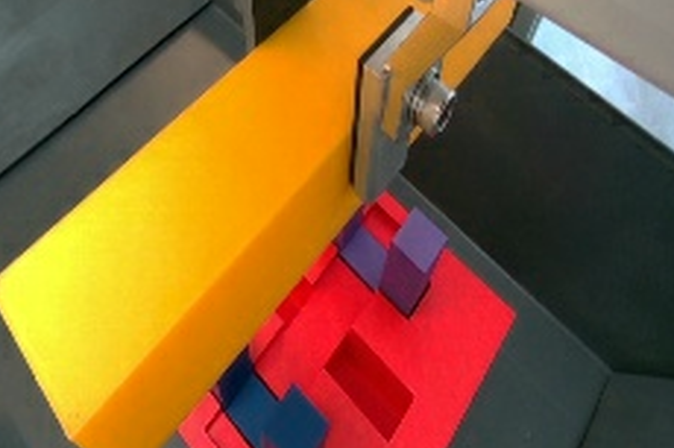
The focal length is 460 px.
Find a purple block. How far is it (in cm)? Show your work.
Position in the image: (417, 244)
Endpoints: (387, 252), (433, 272)
Size in pixels = sqrt((433 - 387)^2 + (272 - 252)^2) = 50 px
Physical size ≈ 3.4 cm
Distance from the camera = focal length * physical size / size in pixels = 460 * 3.4 / 50 = 31.3 cm
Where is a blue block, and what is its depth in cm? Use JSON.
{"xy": [297, 434], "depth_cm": 27.6}
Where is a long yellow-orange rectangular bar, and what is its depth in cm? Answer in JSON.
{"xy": [136, 303], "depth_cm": 9.7}
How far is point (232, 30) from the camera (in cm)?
57.4
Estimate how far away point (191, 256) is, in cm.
10.3
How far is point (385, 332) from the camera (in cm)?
36.1
